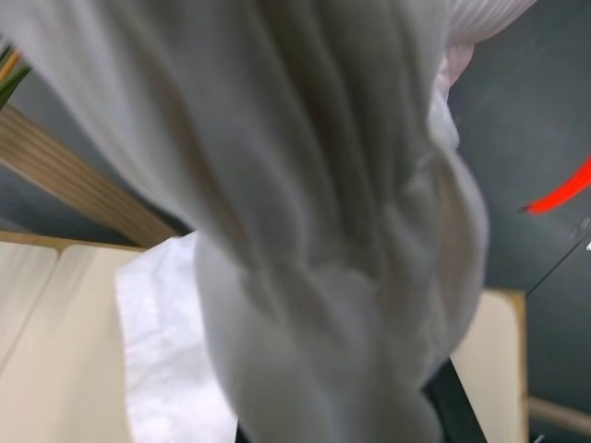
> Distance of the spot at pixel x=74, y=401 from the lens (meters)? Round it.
The depth is 0.27 m.
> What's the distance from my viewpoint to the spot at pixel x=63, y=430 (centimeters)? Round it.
The camera is 26 cm from the spot at pixel x=63, y=430.
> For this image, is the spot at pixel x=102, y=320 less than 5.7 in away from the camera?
No
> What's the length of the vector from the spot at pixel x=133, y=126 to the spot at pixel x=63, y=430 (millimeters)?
roughly 299 mm
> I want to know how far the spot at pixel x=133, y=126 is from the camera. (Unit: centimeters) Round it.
Somewhere near 6 cm.
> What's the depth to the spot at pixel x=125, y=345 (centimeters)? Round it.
Estimated at 28 cm.
